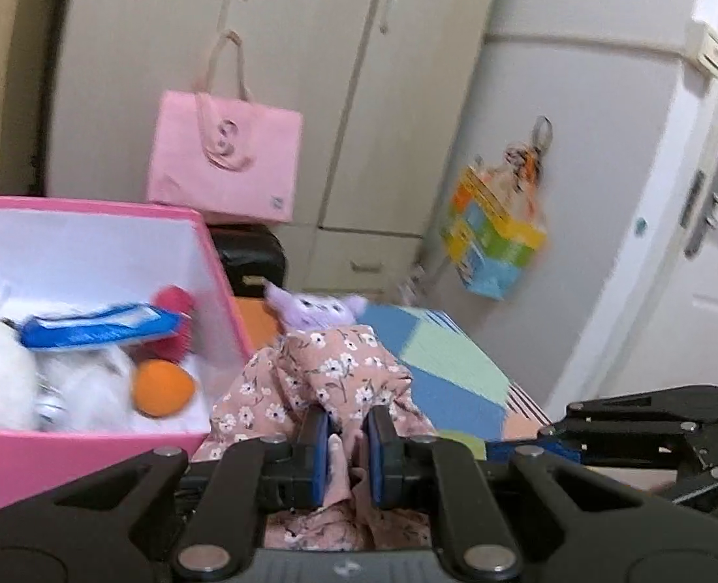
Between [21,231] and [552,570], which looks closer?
[552,570]

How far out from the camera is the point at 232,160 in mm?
979

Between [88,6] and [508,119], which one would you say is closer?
[88,6]

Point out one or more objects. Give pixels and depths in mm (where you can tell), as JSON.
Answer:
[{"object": "red fuzzy toy", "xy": [175, 309]}, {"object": "floral pink cloth", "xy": [312, 384], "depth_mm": 144}, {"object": "pink storage box", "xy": [12, 449], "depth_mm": 152}, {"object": "orange ball", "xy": [162, 388], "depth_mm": 323}, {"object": "patchwork bedspread", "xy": [459, 380], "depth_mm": 502}, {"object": "blue-and-white packet", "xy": [104, 328], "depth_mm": 310}]

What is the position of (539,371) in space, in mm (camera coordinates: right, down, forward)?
(396, 172, 1009)

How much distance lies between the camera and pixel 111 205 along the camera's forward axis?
38.9 centimetres

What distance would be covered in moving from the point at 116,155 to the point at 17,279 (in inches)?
27.49

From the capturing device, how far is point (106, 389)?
290mm

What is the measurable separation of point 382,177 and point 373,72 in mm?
288

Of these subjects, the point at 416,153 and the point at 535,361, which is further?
the point at 416,153

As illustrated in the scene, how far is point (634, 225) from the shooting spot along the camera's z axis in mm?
811

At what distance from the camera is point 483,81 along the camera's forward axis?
1.265m

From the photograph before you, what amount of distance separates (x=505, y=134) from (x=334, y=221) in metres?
0.507

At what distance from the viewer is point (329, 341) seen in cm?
15.6

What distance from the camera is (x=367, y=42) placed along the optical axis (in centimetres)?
108.9

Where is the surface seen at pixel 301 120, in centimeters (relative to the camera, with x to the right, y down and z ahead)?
(-12.7, -38.2, 103.8)

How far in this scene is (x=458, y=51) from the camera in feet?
3.925

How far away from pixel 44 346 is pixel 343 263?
1.118m
